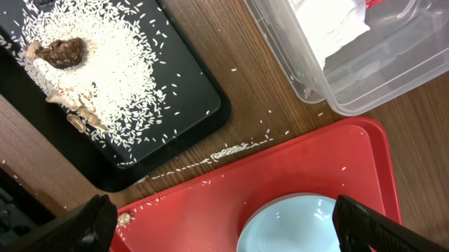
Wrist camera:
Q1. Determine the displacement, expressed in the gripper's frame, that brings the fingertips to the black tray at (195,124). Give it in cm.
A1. left by 3.6, down by 5.0, forward by 18.3

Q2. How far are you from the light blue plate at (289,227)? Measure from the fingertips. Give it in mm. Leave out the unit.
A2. 284

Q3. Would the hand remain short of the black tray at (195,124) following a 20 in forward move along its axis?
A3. nope

